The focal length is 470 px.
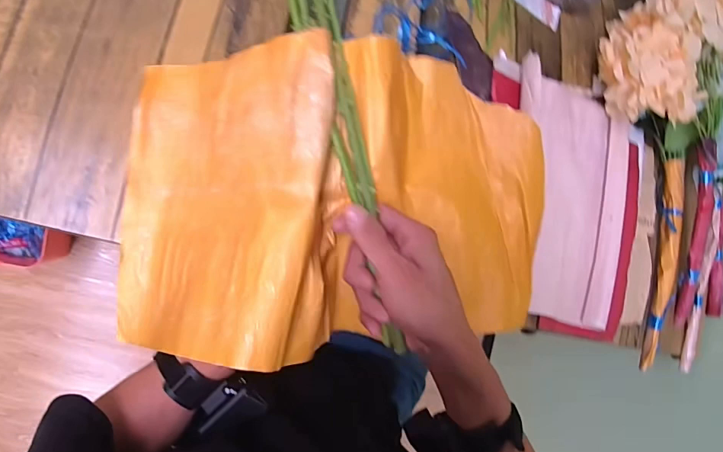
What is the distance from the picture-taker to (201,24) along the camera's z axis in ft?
1.31

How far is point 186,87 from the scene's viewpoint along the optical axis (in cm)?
38.4

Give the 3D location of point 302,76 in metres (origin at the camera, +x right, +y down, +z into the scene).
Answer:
(-0.043, -0.116, 0.352)

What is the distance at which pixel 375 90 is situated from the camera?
1.241ft

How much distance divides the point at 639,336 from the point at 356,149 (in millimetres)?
488

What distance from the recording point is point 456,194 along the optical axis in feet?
1.49

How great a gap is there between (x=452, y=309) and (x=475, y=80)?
26.1 centimetres

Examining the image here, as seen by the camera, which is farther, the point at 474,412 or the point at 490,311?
the point at 490,311

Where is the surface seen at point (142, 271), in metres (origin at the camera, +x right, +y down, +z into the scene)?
(-0.183, 0.038, 0.364)

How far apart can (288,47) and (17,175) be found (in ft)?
0.87

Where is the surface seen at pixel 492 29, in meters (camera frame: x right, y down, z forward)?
(0.164, -0.228, 0.508)

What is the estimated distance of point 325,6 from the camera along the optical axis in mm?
374

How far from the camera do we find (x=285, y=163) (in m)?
0.34

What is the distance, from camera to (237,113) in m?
0.37

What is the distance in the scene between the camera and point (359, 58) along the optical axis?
37.9 cm

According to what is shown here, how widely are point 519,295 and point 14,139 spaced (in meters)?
0.50

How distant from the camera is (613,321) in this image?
1.773ft

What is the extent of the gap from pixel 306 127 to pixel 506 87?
259 millimetres

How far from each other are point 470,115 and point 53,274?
1.01 meters

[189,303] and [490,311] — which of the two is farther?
[490,311]
